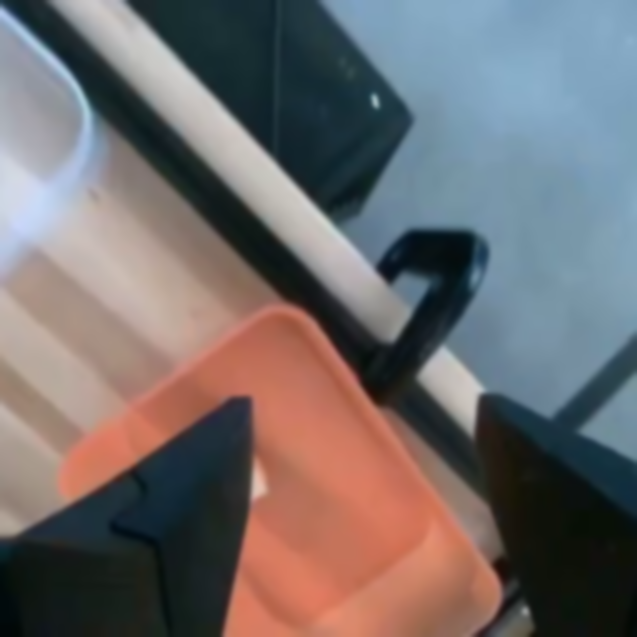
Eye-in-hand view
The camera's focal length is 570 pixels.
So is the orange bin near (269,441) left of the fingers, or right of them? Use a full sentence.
To line up with the orange bin near (269,441), the gripper must shift left.
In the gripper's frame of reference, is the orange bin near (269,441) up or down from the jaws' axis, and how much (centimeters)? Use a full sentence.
From the hand camera's perspective, the orange bin near (269,441) is offset from the gripper centerline by 11.9 cm down.
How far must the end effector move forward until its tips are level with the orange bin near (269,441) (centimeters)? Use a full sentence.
The approach depth from the fingertips to the orange bin near (269,441) is about 17.7 cm.
